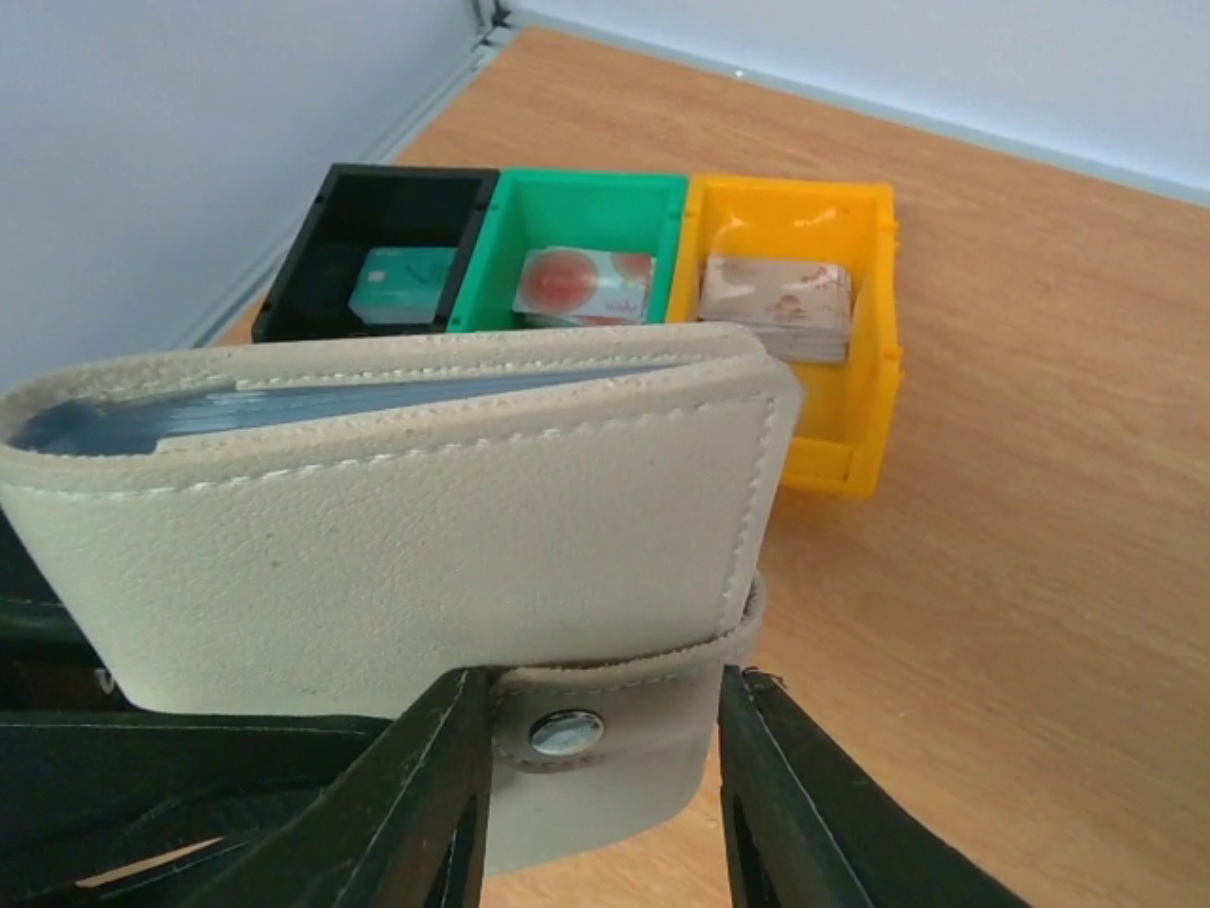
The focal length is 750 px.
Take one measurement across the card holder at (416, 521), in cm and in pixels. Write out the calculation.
Actual size ≈ 8.4 cm
Opposite edges: (76, 622), (765, 591)
Size in pixels = sqrt((765 - 76)^2 + (622 - 591)^2) = 690 px
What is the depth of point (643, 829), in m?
0.13
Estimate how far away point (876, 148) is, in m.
0.55
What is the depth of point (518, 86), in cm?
64.1
